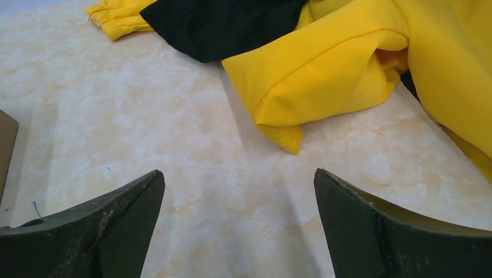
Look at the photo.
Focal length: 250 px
Question: how far do the fingers have to go forward to get to the cardboard at column 9, row 124
No need to be exact.
Answer: 10 cm

Question: In image terms, is the cardboard at column 9, row 124 left of the end effector? True or false?
Answer: true

